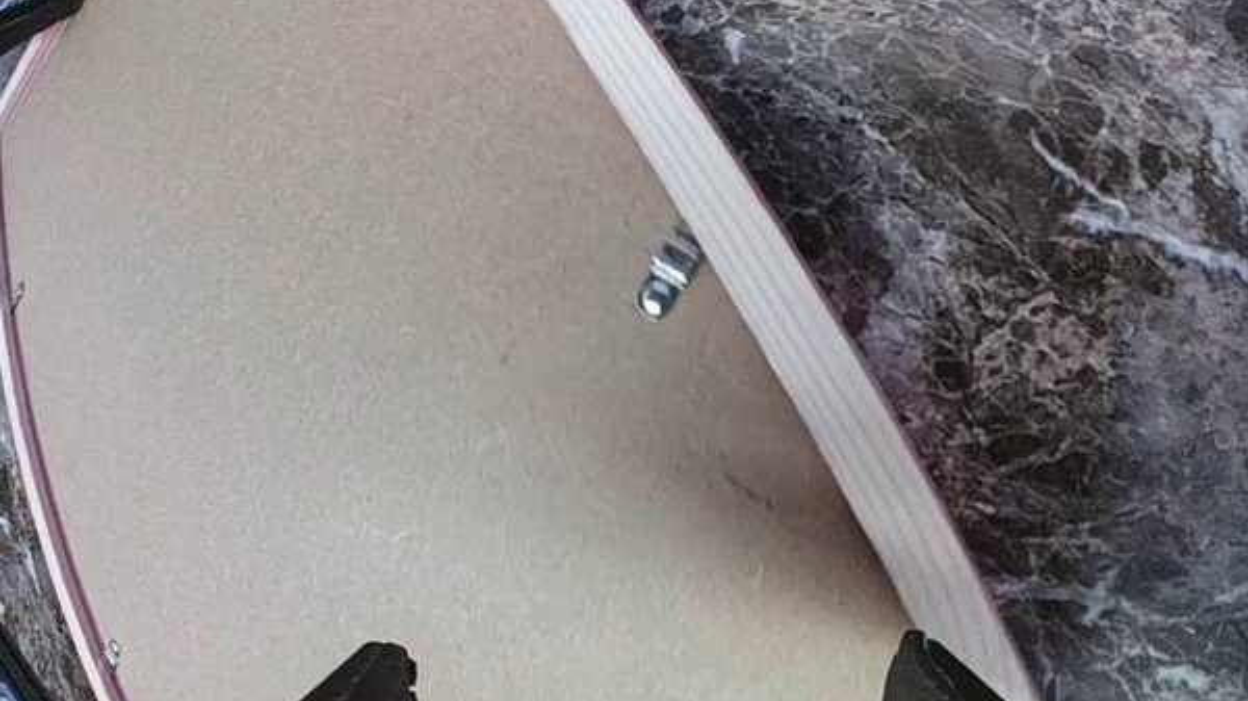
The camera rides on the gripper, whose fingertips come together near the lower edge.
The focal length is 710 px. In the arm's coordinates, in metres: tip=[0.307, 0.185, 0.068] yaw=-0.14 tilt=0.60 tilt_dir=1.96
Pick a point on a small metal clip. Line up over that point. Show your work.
Small metal clip: at (677, 261)
Where the gripper would land: (731, 583)
Offset right in the image ~ -0.012 m
Offset up in the image ~ 0.068 m
Image right, in the arm's axes = (cos(yaw), sin(yaw)) = (cos(-0.14), sin(-0.14)) = (0.990, -0.140)
Image up, in the arm's axes = (-sin(yaw), cos(yaw)) = (0.140, 0.990)
Move = offset right * image right + offset up * image up = -0.012 * (0.990, -0.140) + 0.068 * (0.140, 0.990) = (-0.002, 0.069) m
Goal = tip + move = (0.307, 0.185) + (-0.002, 0.069) = (0.305, 0.254) m
Length of the move = sqrt((-0.002)**2 + 0.069**2) = 0.069 m
Lined up before moving (within 0.02 m)? 0.069 >= 0.02, so no
